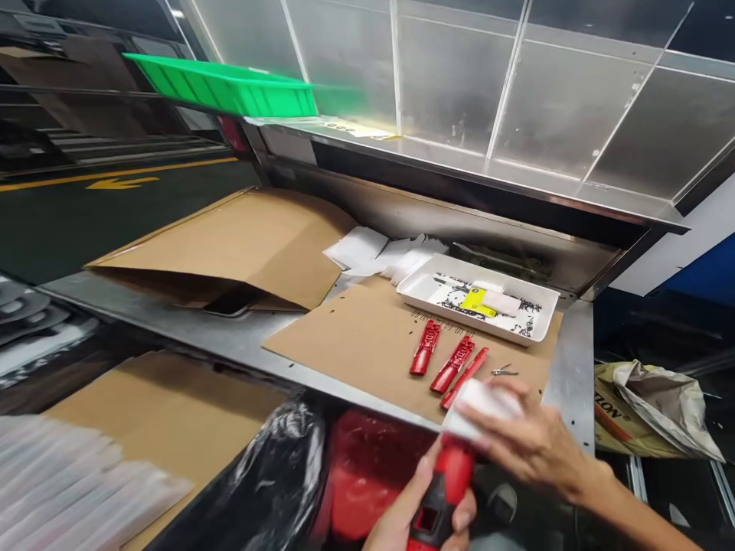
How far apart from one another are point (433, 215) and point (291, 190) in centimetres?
48.0

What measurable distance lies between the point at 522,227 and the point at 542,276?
19.6cm

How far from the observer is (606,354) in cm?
87.6

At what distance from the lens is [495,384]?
22.6 centimetres

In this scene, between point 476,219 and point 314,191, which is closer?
point 476,219

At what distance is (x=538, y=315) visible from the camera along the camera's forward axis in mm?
560

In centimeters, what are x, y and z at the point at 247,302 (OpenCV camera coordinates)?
(-24.9, 8.0, 76.3)

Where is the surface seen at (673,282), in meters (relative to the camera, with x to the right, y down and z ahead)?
(0.805, 0.028, 0.419)

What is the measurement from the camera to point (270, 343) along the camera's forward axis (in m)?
0.645

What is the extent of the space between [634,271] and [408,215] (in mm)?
674

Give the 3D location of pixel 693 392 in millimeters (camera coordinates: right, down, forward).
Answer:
(1002, 525, 463)

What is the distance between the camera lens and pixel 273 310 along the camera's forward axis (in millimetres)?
737

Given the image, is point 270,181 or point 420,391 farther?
point 270,181

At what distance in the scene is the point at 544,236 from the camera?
545 mm

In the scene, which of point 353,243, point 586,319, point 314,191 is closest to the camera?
point 586,319

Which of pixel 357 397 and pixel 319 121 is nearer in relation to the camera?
pixel 357 397

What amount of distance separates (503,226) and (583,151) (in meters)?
0.282

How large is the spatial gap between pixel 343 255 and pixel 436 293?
29.8 cm

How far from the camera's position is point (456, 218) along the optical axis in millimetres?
672

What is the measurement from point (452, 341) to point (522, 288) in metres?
0.261

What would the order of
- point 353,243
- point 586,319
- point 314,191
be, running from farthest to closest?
point 314,191
point 353,243
point 586,319

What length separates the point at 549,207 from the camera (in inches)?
19.17

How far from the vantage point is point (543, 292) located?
1.764 feet
